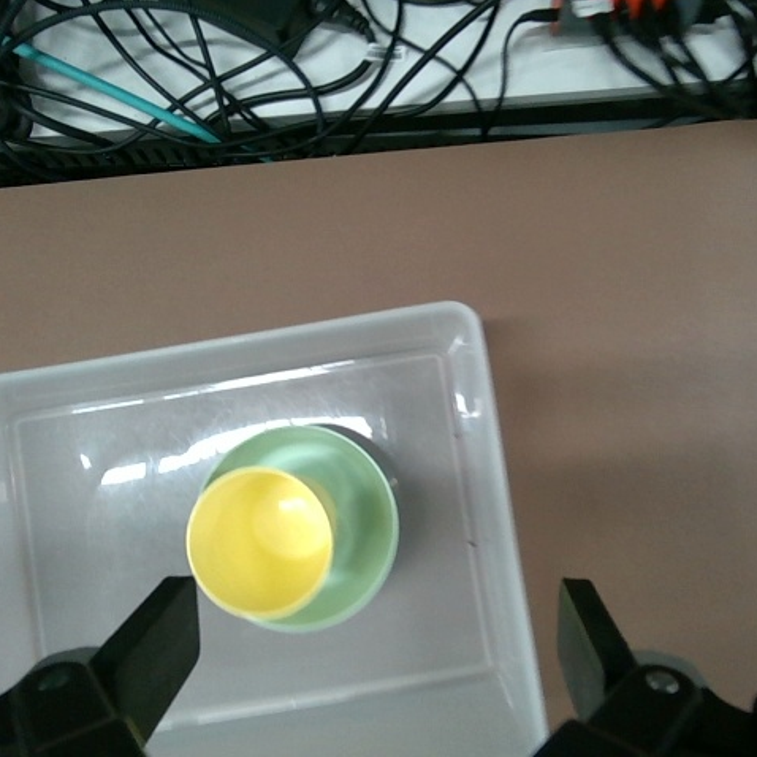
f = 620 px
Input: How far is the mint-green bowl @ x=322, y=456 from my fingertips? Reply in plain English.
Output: Estimated at 21.4 centimetres.
